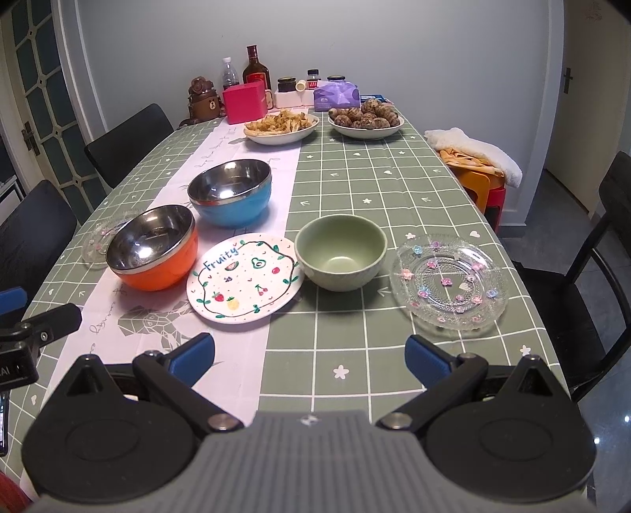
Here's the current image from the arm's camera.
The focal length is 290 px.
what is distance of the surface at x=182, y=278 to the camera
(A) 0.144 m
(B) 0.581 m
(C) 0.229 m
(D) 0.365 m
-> D
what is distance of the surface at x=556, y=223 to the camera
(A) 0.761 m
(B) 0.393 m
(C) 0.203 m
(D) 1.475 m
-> D
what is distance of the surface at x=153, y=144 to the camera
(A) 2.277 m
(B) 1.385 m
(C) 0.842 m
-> C
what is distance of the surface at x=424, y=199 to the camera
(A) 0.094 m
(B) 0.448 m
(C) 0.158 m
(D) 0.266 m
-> B
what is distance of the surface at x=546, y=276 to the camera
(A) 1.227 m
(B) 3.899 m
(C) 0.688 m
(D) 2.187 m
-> C
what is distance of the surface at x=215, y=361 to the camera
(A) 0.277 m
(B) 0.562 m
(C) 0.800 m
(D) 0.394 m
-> A
